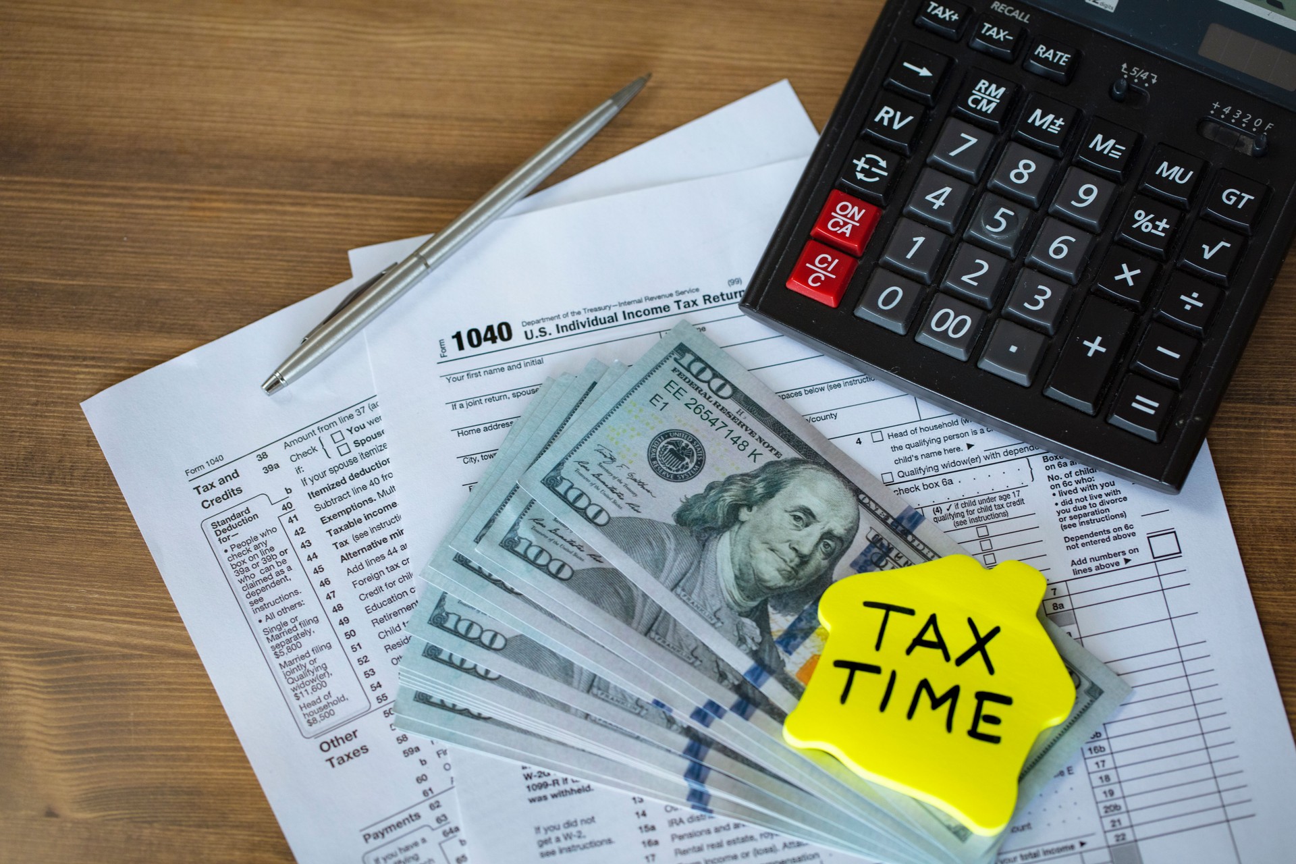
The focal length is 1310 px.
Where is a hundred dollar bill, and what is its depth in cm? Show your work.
Location: (547, 752)
Edges: (399, 706), (757, 819)
Apparent span = sqrt((757 - 399)^2 + (819 - 706)^2) = 375 px
Real span: about 10.1 cm
Depth = focal length * real span / apparent span = 1310 * 10.1 / 375 = 35.3 cm
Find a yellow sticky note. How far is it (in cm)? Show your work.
Location: (936, 684)
Edges: (825, 651), (1066, 718)
Apparent span = sqrt((1066 - 825)^2 + (718 - 651)^2) = 250 px
Real span: about 6.5 cm
Depth = focal length * real span / apparent span = 1310 * 6.5 / 250 = 34.1 cm
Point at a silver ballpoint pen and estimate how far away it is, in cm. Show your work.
Location: (443, 242)
Edges: (264, 390), (649, 75)
Apparent span = sqrt((649 - 264)^2 + (390 - 75)^2) = 497 px
Real span: about 14.7 cm
Depth = focal length * real span / apparent span = 1310 * 14.7 / 497 = 38.7 cm
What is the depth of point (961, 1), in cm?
37.2
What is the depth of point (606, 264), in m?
0.40
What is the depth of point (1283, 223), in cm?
35.5
